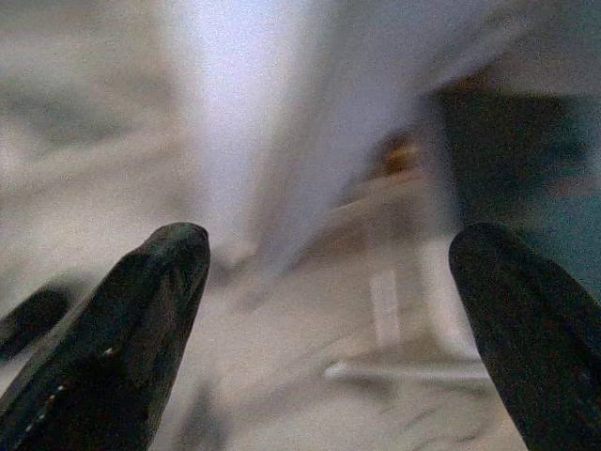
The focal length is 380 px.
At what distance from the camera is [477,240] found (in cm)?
8.8

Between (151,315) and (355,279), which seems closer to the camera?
(151,315)

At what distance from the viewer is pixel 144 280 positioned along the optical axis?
68mm

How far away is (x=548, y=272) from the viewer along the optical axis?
0.072 meters

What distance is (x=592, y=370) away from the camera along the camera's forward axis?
0.058 metres

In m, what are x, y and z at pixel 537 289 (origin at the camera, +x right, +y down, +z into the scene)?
(0.044, 0.013, 0.070)

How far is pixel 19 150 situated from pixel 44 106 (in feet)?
0.386

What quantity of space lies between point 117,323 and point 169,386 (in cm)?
3.0

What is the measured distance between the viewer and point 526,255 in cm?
7.7

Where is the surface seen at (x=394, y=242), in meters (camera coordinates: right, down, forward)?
(0.229, 0.051, 0.905)

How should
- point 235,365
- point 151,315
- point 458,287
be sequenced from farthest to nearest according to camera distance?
1. point 235,365
2. point 458,287
3. point 151,315

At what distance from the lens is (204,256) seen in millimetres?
99

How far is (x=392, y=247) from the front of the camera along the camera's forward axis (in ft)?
2.951

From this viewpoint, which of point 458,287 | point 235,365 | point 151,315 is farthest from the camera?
point 235,365

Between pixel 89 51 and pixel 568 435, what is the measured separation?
1135mm

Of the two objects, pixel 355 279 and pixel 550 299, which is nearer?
pixel 550 299

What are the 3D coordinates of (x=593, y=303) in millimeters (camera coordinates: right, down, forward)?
(52, 14, 66)

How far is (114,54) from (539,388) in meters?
1.105

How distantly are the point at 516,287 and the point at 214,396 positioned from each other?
0.711 metres

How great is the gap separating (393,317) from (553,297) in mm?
818

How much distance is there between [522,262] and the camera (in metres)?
0.075

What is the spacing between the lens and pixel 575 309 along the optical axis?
0.211 feet

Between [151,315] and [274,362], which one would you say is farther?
[274,362]
